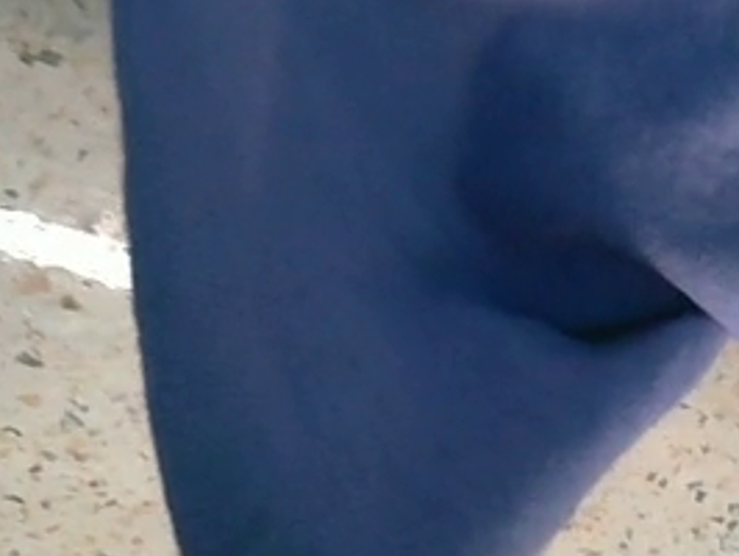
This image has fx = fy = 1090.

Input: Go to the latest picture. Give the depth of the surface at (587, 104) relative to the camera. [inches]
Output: The surface at (587, 104) sits about 6.0 inches away.
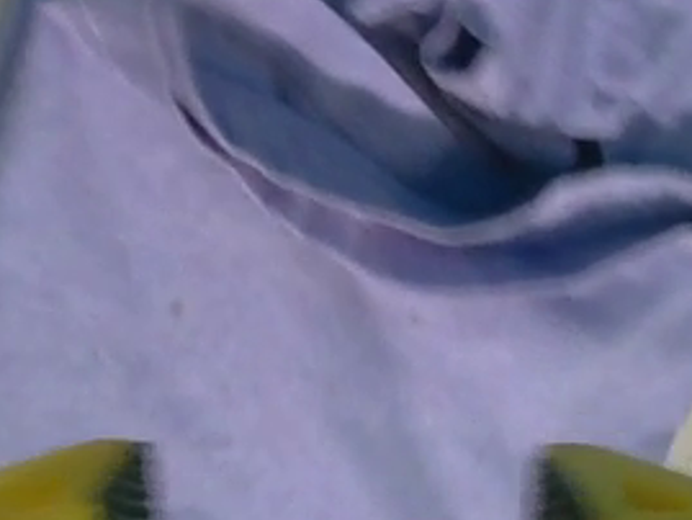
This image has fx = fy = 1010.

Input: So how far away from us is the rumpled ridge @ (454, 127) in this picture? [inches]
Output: Estimated at 10.3 inches.
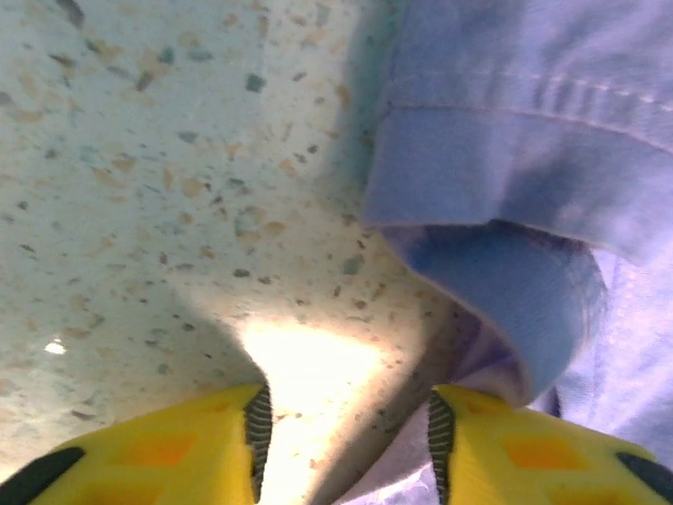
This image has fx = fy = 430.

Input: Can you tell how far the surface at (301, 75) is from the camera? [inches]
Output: 2.7 inches.
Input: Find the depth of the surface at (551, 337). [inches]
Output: Around 2.9 inches.
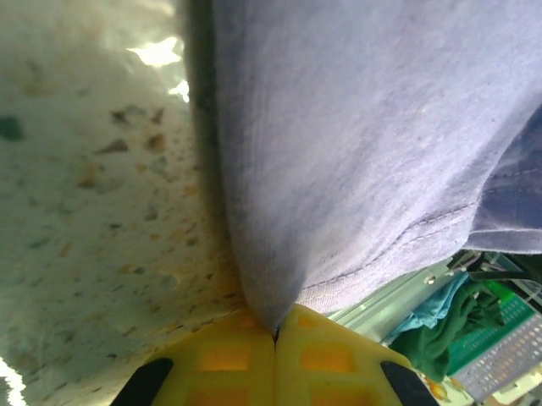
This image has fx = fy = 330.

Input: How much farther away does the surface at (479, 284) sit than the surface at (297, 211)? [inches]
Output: 24.6 inches, approximately.
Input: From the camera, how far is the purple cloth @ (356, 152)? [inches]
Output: 2.5 inches, roughly.
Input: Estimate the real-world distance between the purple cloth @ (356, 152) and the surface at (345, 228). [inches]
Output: They're about 1.0 inches apart.
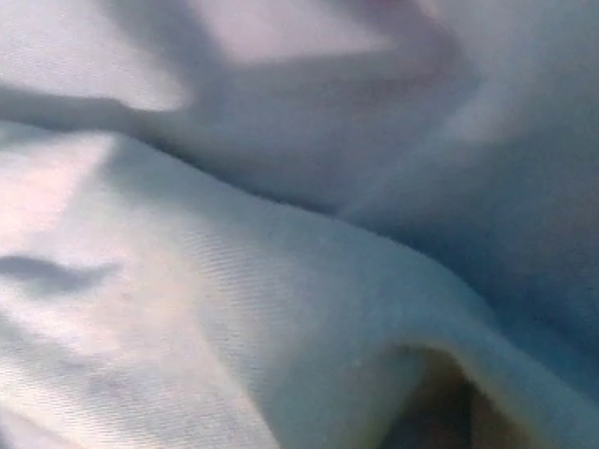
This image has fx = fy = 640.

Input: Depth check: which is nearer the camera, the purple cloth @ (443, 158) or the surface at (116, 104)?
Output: The nearer one is the purple cloth @ (443, 158).
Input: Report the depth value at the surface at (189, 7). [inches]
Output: 5.0 inches from the camera.
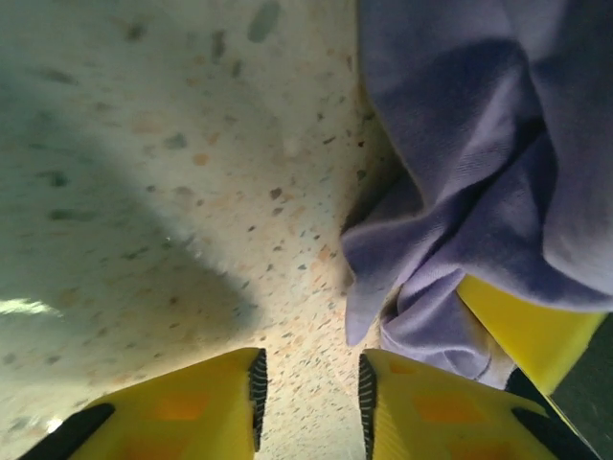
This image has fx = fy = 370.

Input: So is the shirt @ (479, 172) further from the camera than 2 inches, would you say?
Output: Yes.
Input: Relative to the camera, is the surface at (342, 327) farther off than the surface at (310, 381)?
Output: No.
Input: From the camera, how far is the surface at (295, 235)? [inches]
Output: Depth: 3.2 inches.
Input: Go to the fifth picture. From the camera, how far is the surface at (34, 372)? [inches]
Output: Maybe 4.6 inches.
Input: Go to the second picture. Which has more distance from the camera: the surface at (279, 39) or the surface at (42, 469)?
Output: I'd go with the surface at (279, 39).
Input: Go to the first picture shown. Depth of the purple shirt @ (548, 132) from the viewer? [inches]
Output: 6.1 inches from the camera.
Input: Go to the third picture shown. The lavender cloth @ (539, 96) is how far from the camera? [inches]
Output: Estimated at 2.8 inches.
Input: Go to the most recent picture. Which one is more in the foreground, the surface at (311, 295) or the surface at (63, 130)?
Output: The surface at (63, 130) is closest.
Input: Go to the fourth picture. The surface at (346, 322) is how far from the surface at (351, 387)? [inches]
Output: Roughly 6.8 inches.
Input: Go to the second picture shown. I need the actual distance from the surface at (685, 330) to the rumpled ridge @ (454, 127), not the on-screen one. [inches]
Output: ~6.2 inches
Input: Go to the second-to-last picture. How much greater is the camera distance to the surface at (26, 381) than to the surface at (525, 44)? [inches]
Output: Estimated 0.8 inches.
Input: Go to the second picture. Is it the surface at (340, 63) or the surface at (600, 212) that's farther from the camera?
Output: The surface at (600, 212) lies farther out.
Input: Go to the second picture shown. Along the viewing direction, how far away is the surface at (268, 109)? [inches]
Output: It's about 8.7 inches away.
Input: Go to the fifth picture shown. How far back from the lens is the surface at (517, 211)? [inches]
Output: The camera is 3.8 inches from the surface at (517, 211).
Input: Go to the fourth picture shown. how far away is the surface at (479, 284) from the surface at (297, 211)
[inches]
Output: Somewhere around 30.7 inches.
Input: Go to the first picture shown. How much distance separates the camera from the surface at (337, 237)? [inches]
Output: It's 5.8 inches away.
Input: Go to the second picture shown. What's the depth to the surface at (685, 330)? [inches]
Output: Around 14.6 inches.
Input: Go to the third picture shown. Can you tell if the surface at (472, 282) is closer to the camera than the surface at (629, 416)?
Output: Yes.
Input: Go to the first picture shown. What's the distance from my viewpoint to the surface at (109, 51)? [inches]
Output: The surface at (109, 51) sits about 5.4 inches away.
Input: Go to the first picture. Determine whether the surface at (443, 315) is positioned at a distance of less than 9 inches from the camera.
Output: Yes.
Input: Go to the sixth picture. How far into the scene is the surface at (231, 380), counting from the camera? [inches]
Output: It's roughly 2.8 inches from the lens.
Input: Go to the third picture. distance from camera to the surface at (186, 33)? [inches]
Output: That's 2.4 inches.
